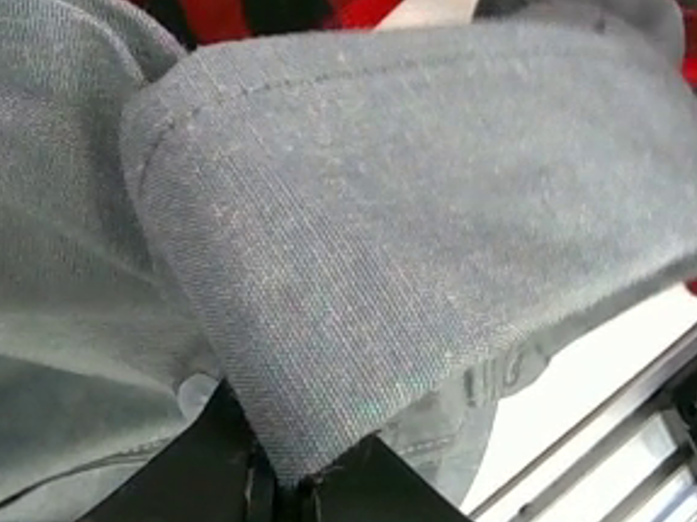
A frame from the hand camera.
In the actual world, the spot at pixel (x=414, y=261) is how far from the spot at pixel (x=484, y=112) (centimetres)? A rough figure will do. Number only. 3
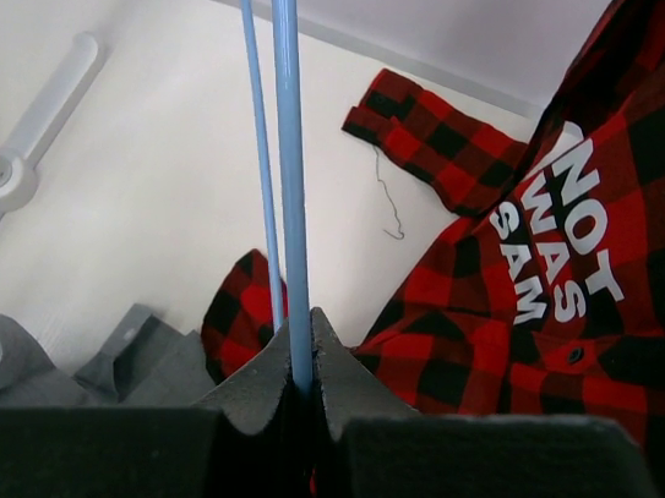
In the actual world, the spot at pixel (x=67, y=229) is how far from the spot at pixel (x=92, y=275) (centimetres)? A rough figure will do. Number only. 6
